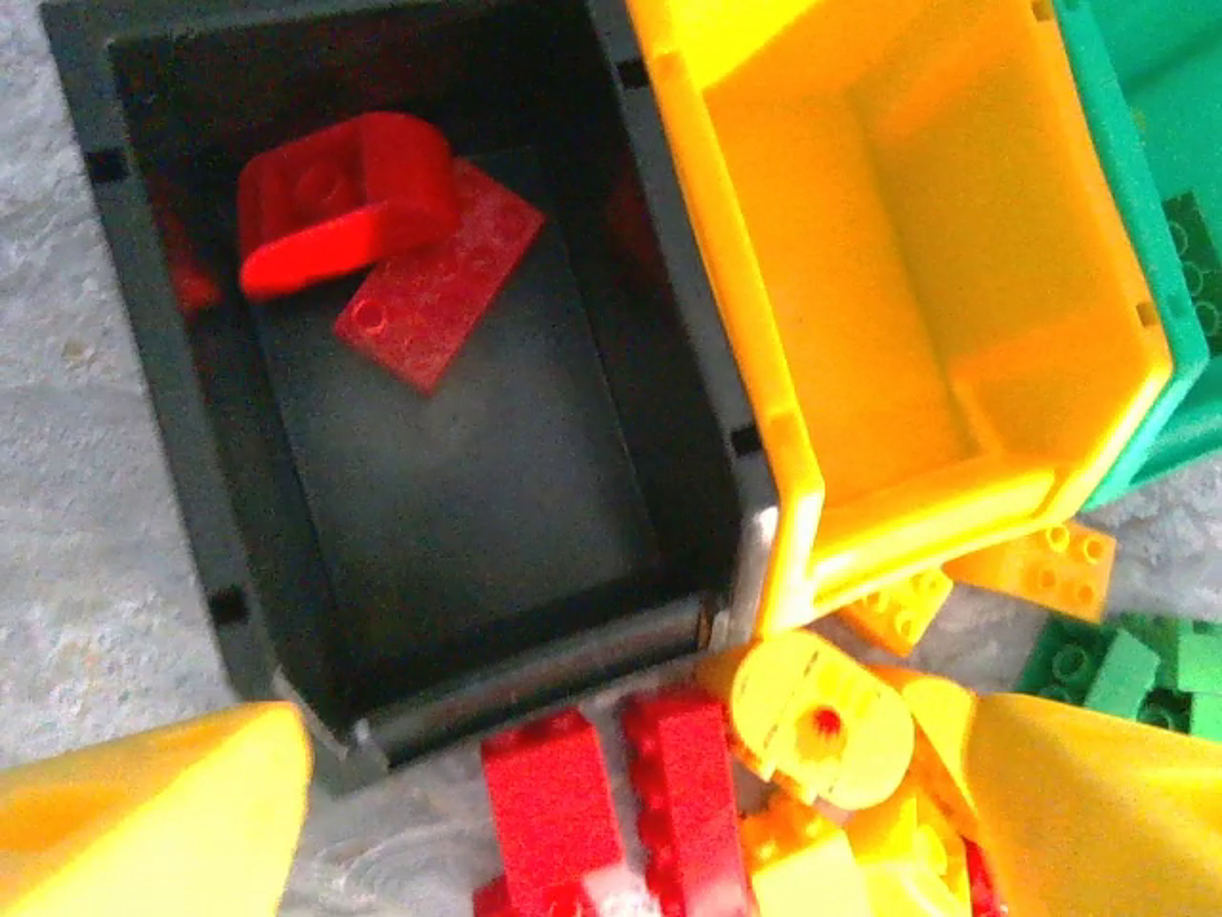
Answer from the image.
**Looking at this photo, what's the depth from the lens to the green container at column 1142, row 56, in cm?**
29.0 cm

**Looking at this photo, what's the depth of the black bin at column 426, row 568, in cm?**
22.6 cm

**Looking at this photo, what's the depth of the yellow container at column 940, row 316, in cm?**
26.3 cm

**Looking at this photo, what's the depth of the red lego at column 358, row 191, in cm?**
19.5 cm

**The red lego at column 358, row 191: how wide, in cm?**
3.6 cm

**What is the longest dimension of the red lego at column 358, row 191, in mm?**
59 mm

